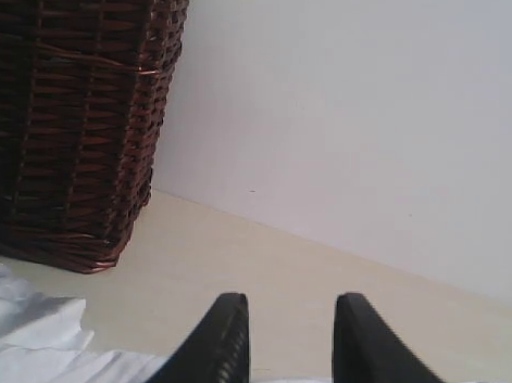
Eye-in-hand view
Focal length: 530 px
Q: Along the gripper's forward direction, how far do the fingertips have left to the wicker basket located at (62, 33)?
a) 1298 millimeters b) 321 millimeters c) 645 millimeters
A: b)
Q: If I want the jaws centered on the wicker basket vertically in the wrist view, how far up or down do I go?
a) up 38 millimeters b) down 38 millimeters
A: a)
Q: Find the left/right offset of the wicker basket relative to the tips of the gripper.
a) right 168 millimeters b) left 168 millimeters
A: b)
